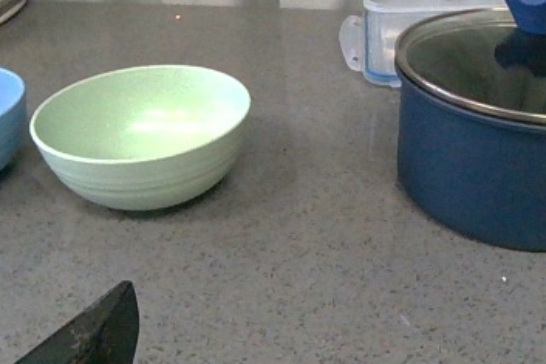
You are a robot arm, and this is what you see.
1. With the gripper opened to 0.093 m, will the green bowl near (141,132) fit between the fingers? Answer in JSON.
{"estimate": false}
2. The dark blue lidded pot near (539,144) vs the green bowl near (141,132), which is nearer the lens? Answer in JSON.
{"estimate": "dark blue lidded pot"}
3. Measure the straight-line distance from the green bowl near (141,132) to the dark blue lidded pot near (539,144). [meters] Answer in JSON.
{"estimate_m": 0.275}
